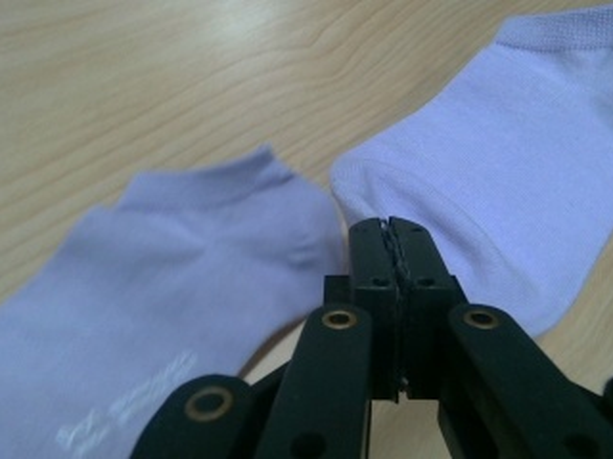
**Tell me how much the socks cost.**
Can't tell from the photo.

**Of the spot at 445,362 and the spot at 610,278, which has the smaller depth?**
The spot at 445,362 is closer to the camera.

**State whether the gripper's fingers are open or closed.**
Closed, or nearly so.

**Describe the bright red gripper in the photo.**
The gripper is black, not red, with brass-coloured rings around its holes.

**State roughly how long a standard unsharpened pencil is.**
A standard unsharpened pencil is about 19 centimetres long.

